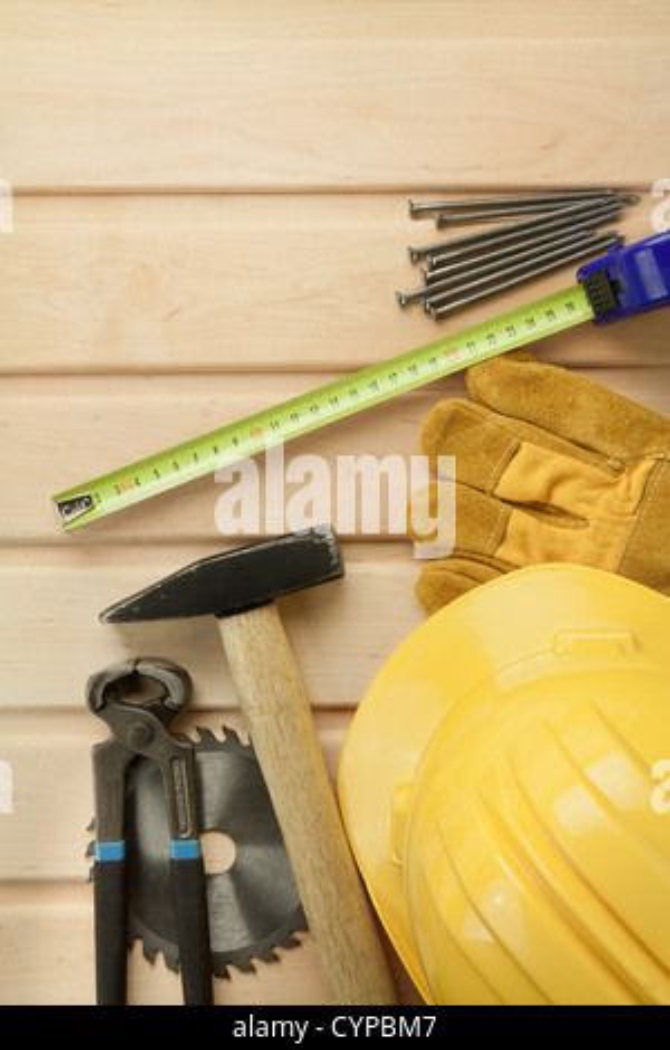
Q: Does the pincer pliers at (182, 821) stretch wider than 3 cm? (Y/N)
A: Y
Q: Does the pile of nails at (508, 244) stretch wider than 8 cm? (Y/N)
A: N
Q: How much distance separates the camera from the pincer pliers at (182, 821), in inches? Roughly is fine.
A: 25 in
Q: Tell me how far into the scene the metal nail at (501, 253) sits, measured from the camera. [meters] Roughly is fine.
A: 0.63 m
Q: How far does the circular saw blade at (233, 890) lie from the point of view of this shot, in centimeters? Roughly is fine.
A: 64 cm
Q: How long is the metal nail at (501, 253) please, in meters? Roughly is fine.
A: 0.11 m
